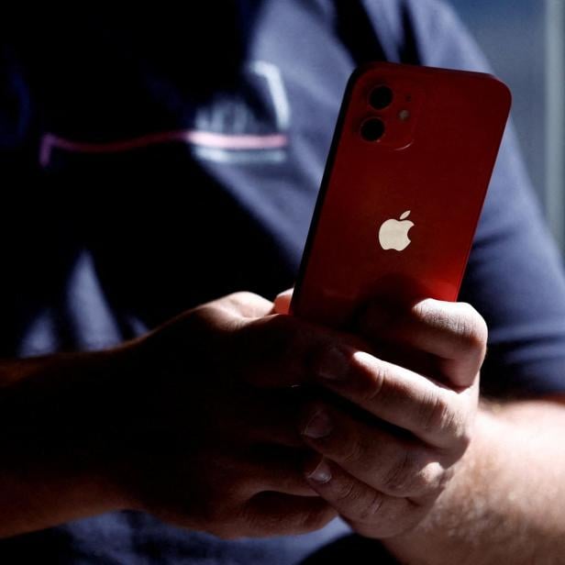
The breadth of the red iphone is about 74 mm.
